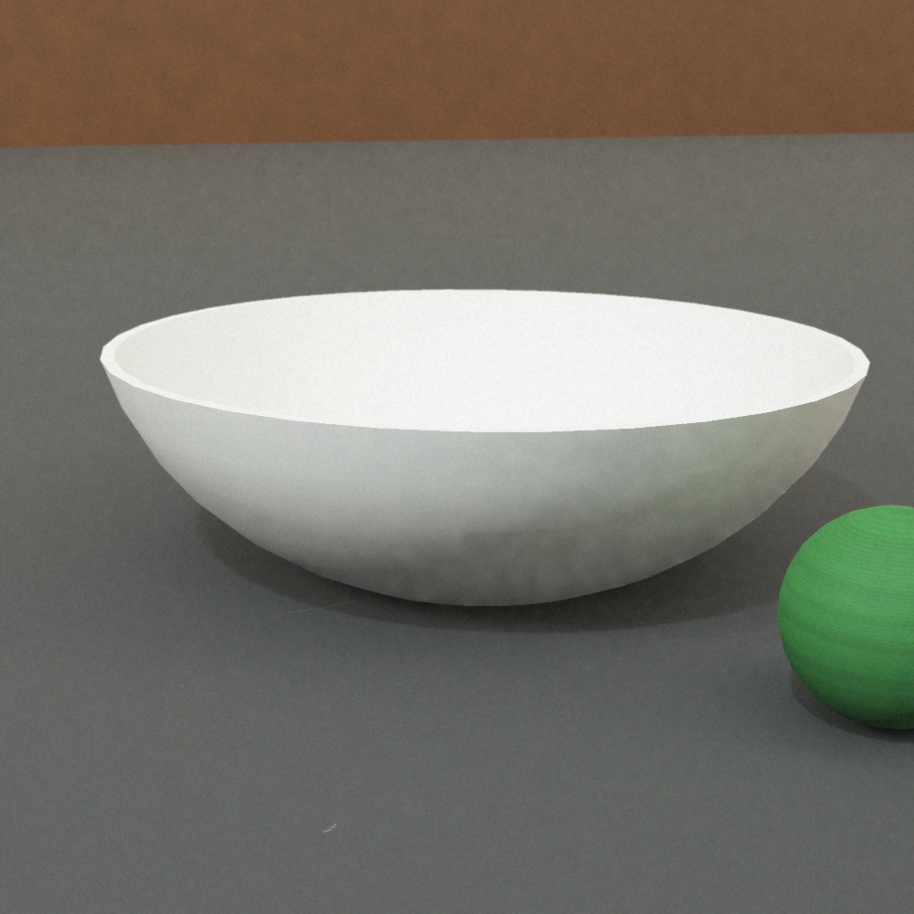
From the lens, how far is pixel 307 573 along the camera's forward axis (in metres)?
0.336

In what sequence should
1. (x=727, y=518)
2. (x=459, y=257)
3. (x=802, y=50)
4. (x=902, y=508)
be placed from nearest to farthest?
(x=902, y=508) < (x=727, y=518) < (x=459, y=257) < (x=802, y=50)

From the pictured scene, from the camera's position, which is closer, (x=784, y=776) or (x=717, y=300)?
(x=784, y=776)

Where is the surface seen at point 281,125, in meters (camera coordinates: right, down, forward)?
(-0.369, -0.696, 2.897)

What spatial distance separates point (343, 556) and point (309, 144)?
2623 mm

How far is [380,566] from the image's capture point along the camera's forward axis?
11.27 inches

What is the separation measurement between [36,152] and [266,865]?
239.3cm

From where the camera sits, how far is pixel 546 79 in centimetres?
323.4

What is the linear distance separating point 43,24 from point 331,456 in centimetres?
257.9

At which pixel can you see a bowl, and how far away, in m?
(483, 482), 0.259 m

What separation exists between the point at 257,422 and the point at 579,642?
8.5 centimetres

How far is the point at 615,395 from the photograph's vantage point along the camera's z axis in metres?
0.409

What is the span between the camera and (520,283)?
83.7cm

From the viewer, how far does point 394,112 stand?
303.6 centimetres

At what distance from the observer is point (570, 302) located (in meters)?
0.422

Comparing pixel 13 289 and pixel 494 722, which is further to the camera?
pixel 13 289

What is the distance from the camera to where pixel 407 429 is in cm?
25.4

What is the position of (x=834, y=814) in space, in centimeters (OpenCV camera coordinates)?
(6.2, 5.9, 22.6)
